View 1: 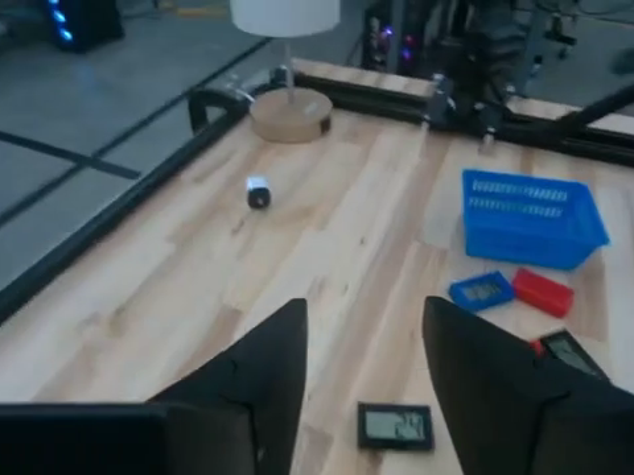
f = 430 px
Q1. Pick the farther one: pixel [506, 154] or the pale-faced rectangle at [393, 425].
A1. Pixel [506, 154]

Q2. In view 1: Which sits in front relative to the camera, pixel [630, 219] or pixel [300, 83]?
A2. Pixel [630, 219]

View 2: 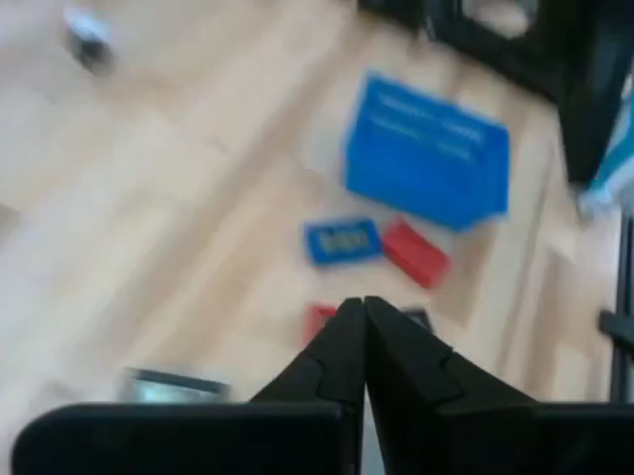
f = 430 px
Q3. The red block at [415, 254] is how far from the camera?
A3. 38.4cm

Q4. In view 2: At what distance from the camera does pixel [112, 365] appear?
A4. 29.9cm

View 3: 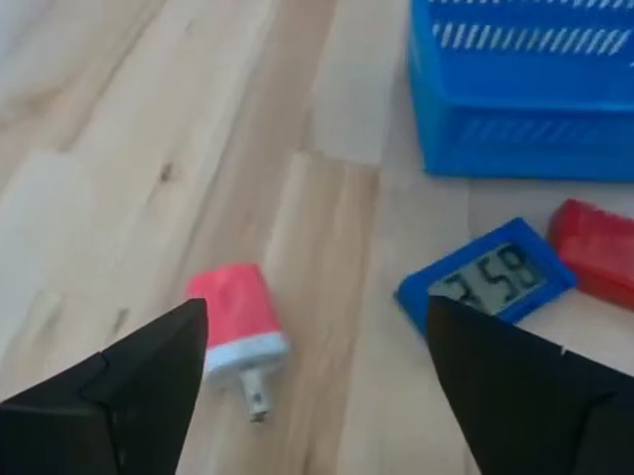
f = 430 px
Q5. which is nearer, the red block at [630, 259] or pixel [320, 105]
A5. The red block at [630, 259]

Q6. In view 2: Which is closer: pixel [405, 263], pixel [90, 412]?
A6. Pixel [90, 412]

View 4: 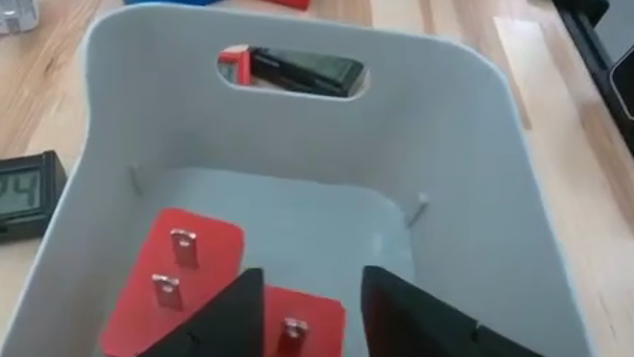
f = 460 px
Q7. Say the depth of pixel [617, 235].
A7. 23.6cm

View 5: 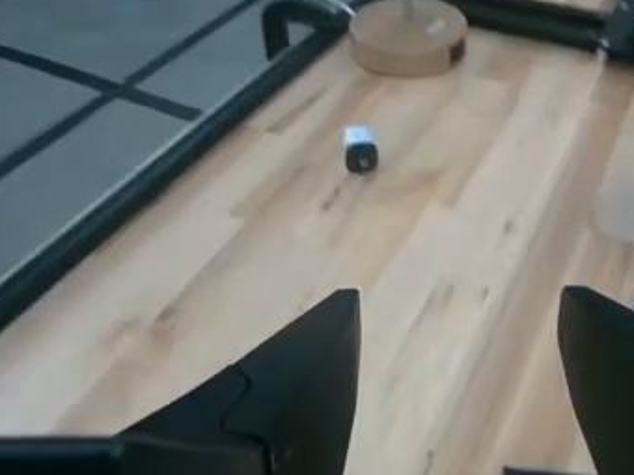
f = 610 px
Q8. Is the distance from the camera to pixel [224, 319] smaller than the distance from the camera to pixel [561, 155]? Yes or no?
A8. Yes

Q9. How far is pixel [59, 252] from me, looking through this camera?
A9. 52.8cm

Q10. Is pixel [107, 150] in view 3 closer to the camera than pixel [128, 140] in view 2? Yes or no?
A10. Yes

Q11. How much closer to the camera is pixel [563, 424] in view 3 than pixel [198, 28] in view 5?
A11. 270.6cm

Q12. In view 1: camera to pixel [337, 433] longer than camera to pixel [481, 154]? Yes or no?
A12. No

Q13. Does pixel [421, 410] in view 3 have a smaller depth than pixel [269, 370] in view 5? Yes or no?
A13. No

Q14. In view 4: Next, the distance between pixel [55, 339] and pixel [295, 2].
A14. 25.6cm

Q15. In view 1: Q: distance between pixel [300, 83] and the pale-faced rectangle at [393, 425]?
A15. 68.8cm

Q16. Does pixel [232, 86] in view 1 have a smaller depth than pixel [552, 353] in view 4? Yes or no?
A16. No

